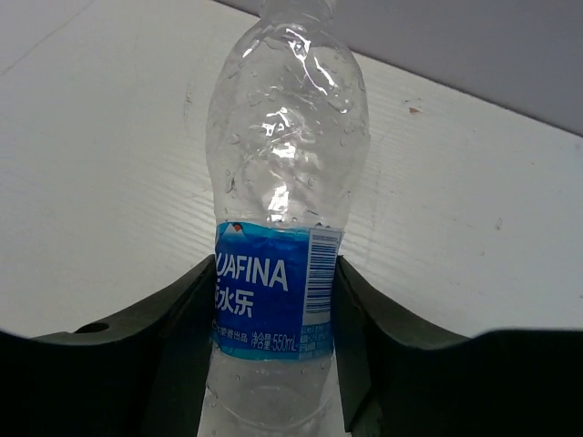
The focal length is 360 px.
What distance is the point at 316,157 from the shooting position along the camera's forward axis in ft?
0.458

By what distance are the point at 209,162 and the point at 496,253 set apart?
0.538 feet

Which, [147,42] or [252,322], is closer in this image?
[252,322]

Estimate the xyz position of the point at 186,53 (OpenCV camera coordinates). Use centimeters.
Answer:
(-6.2, -10.1, 21.0)

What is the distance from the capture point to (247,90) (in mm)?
151

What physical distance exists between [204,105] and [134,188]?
6.2 centimetres

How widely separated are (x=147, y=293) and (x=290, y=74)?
0.134m

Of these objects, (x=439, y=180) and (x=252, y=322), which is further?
(x=439, y=180)

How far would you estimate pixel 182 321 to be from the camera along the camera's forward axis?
3.58 inches

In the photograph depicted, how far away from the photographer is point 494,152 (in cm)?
20.0

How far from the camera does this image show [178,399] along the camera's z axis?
88 millimetres

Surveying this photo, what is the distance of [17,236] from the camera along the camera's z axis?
0.644 feet

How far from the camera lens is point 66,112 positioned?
0.675 feet

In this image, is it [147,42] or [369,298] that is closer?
[369,298]

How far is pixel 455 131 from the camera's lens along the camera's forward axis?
20.2cm

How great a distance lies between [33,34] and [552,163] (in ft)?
1.029

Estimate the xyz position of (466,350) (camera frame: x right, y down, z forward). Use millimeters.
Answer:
(19, 13, 38)
